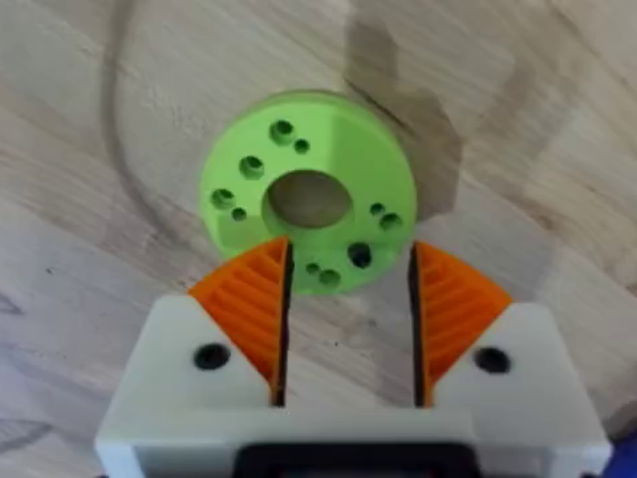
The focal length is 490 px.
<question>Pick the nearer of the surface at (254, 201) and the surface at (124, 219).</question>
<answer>the surface at (254, 201)</answer>
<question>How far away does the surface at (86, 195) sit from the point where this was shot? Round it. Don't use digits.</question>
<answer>nine inches</answer>
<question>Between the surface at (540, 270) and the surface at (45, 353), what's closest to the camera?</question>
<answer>the surface at (540, 270)</answer>
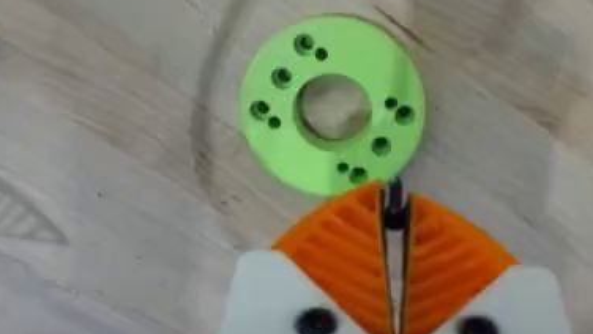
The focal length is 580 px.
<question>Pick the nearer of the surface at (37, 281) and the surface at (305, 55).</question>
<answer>the surface at (305, 55)</answer>
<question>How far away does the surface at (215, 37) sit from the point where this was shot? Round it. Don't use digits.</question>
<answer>eleven inches</answer>
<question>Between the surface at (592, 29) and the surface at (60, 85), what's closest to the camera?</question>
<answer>the surface at (592, 29)</answer>
